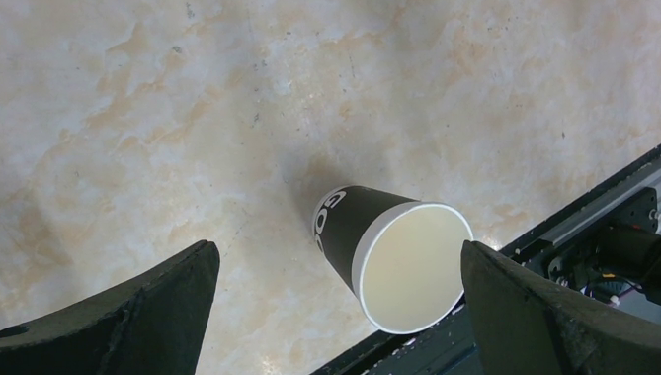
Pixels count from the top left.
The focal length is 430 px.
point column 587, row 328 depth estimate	0.073m.
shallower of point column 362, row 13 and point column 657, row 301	Point column 362, row 13.
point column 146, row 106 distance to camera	0.281m.
